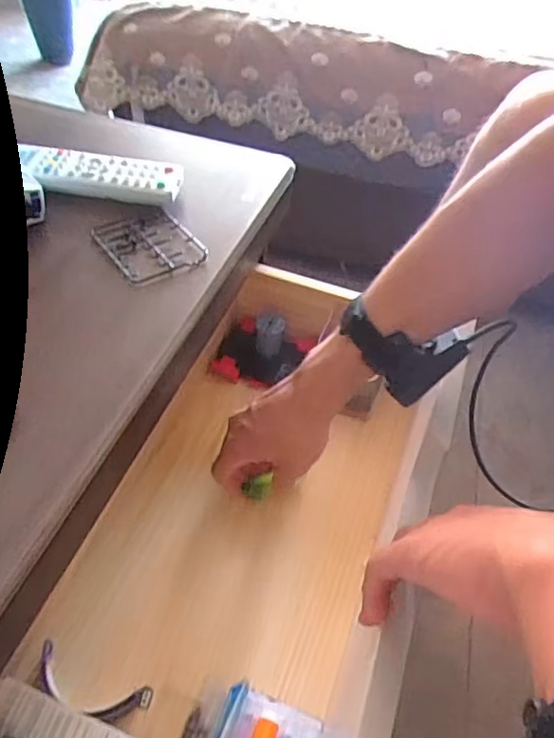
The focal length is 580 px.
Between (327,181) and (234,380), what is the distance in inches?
18.98

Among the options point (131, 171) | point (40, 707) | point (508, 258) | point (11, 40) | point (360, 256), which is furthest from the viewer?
point (11, 40)

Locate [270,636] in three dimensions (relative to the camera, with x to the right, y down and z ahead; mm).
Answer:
(-6, 250, 545)

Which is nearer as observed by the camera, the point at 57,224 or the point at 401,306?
the point at 401,306

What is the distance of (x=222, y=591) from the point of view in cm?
55.2

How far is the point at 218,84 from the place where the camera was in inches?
36.41

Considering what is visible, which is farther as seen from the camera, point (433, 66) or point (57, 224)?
point (433, 66)

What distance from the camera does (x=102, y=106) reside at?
3.143ft

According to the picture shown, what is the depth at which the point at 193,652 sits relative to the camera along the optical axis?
1.680 feet

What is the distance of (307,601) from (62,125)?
1.870 feet

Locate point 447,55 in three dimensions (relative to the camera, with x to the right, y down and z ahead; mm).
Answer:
(254, -467, 866)

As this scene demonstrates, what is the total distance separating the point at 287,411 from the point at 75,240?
22.5 centimetres

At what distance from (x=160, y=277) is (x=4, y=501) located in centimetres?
20.9

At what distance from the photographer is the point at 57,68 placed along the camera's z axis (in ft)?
6.073

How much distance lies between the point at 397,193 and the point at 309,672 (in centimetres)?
74.1

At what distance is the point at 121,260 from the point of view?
466 millimetres

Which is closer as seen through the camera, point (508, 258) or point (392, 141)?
point (508, 258)

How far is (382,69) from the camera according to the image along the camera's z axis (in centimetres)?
87.4

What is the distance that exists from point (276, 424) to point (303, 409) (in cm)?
2.8

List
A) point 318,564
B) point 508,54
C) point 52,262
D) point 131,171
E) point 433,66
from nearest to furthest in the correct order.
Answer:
point 52,262, point 131,171, point 318,564, point 433,66, point 508,54

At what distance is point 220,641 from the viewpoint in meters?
0.526

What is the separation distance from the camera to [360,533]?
60.8 cm

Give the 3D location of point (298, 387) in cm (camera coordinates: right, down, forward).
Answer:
(1.7, 1.5, 46.5)
